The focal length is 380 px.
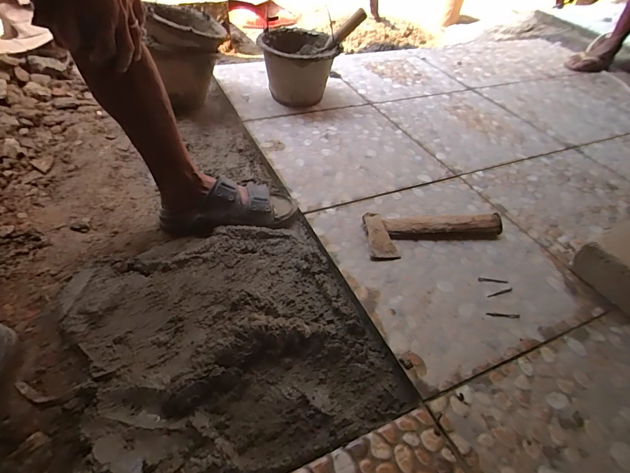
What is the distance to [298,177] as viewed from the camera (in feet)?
2.70

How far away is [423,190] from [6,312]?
0.77 metres

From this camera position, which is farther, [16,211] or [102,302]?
[16,211]

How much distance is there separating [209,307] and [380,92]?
878mm

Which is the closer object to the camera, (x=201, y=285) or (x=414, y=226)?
(x=201, y=285)

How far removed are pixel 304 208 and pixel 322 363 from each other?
32.0 cm

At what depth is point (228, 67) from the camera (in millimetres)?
1212

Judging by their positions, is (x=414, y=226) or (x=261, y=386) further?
(x=414, y=226)

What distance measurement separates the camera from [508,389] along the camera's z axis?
20.26 inches

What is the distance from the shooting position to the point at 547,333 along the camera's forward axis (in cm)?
58.6

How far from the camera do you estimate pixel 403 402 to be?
508mm

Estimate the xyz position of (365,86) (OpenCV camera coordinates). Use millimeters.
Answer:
(161, -479, 1198)

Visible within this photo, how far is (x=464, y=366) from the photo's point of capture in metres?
0.53

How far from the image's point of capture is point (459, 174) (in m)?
0.88

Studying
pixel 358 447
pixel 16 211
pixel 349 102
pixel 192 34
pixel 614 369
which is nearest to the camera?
pixel 358 447

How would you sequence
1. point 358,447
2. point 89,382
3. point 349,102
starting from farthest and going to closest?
point 349,102, point 89,382, point 358,447

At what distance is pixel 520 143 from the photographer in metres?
1.02

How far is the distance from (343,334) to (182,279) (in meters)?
0.28

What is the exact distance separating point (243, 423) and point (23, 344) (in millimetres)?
336

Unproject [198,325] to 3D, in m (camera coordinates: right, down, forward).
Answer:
(-0.177, 0.135, 0.571)

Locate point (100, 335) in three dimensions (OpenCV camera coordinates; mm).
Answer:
(-311, 143, 544)

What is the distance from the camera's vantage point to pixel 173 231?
2.361ft

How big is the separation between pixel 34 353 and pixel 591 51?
2197 millimetres
